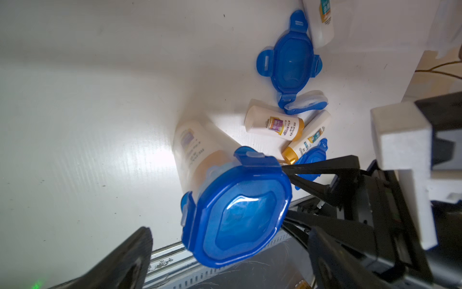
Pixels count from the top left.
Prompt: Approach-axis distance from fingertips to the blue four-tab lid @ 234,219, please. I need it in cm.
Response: Roughly 1.5 cm

